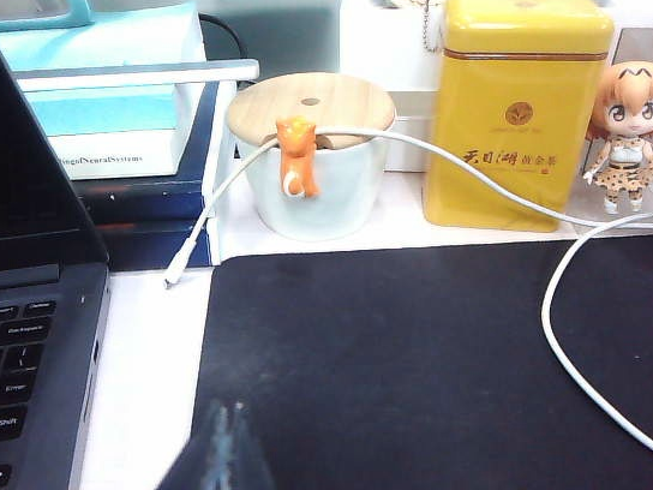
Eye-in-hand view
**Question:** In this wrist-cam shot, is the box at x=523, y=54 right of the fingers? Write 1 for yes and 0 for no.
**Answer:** 1

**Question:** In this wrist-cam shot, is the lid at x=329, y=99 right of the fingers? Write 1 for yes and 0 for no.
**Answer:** 1

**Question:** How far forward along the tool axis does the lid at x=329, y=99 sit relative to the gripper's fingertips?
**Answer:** 26.1 cm along the approach axis.

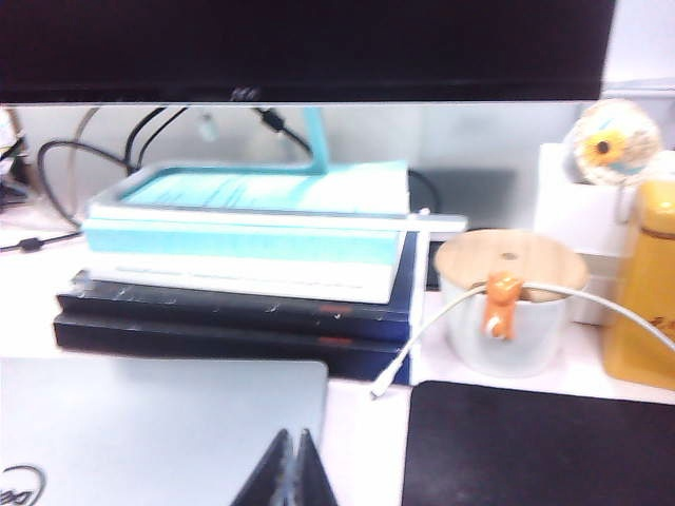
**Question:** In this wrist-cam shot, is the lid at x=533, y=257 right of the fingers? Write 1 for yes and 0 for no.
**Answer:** 1

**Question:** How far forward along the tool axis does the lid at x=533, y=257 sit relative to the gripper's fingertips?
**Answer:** 23.4 cm along the approach axis.

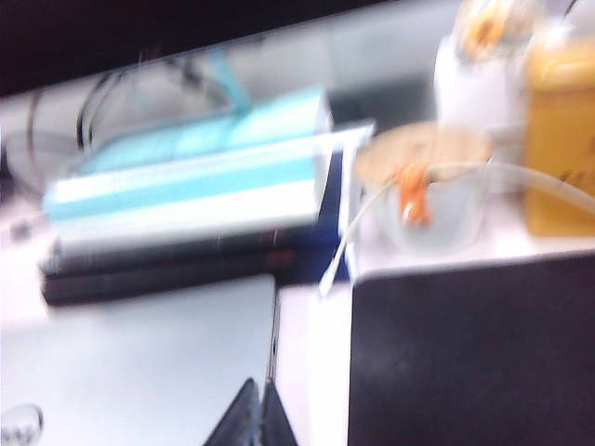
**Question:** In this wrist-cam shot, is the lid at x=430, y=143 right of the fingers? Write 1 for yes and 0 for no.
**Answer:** 1

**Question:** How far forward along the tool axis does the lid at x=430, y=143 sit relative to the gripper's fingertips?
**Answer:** 25.6 cm along the approach axis.

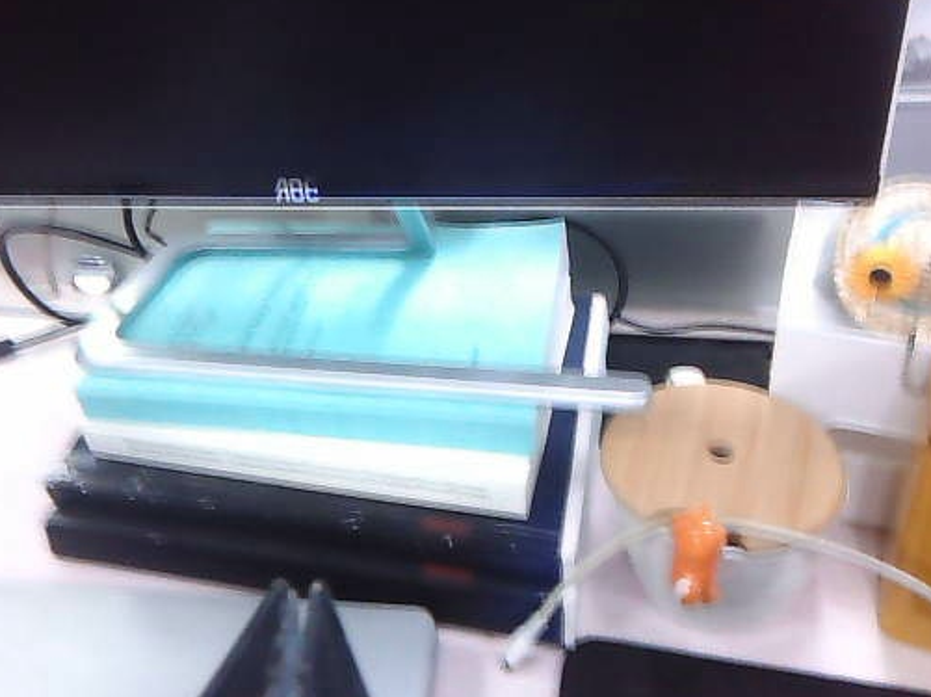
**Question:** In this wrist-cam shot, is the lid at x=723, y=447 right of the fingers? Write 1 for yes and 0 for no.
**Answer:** 1

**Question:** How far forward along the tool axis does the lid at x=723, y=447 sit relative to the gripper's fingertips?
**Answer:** 23.0 cm along the approach axis.

